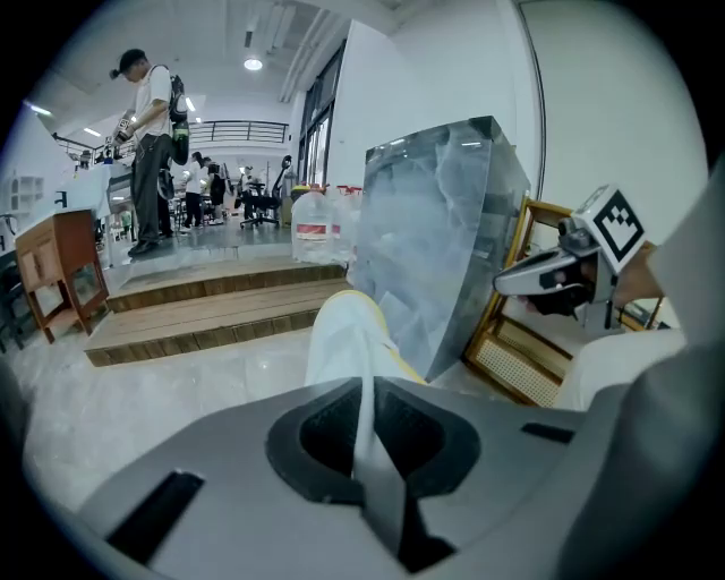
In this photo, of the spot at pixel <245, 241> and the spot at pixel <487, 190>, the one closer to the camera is the spot at pixel <487, 190>.
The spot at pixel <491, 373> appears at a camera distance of 0.55 m.
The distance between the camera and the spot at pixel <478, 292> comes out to 0.47 m.
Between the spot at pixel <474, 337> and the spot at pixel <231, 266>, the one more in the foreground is the spot at pixel <474, 337>.
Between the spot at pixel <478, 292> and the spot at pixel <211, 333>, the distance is 1.01 m.
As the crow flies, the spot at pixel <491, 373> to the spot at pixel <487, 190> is 0.64 m.
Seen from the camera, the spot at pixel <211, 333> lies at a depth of 0.56 m.
